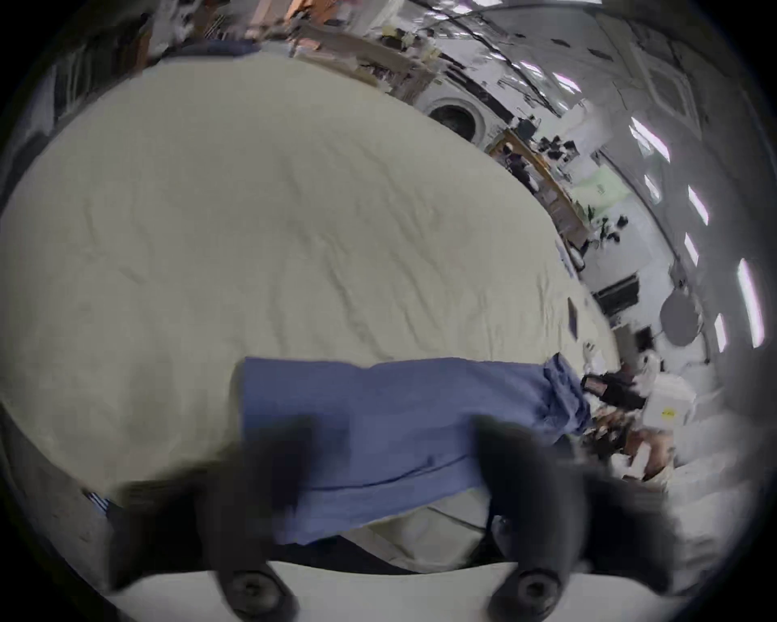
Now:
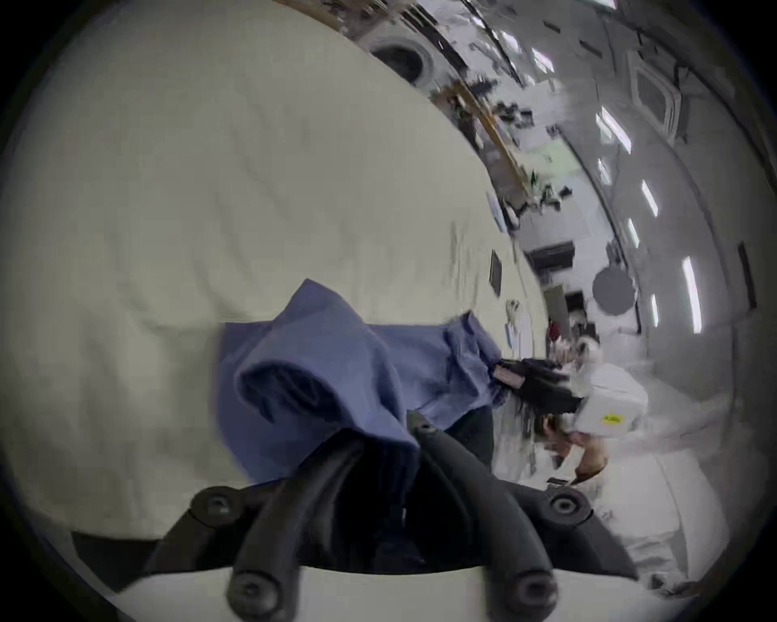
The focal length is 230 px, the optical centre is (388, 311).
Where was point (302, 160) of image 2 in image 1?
[445, 242]
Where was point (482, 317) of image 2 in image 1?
[567, 356]
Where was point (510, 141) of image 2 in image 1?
[562, 178]
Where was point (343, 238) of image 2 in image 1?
[479, 301]
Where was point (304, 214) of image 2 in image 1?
[456, 284]
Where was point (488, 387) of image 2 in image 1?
[576, 413]
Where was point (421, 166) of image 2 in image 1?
[509, 233]
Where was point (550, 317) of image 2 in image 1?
[621, 358]
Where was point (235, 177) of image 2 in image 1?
[413, 256]
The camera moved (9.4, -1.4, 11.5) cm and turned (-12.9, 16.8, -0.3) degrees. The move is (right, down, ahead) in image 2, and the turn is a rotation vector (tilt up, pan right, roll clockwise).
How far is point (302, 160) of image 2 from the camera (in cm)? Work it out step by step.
Match in image 1: (445, 242)
Lens distortion: too large to triangulate
Depth by eye: about 22.7 cm
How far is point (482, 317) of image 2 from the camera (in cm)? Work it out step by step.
Match in image 1: (567, 356)
Lens distortion: too large to triangulate
Depth by eye: about 53.7 cm
